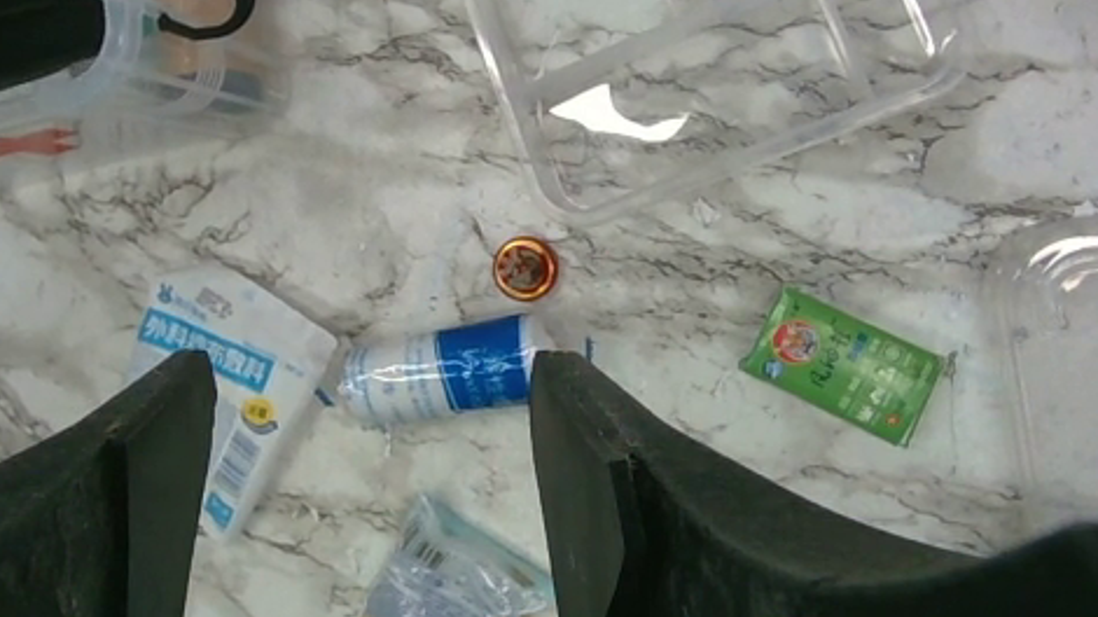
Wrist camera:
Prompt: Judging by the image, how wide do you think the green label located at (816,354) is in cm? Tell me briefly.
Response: Something like 3.2 centimetres.

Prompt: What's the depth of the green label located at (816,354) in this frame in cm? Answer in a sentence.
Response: That's 31.3 centimetres.

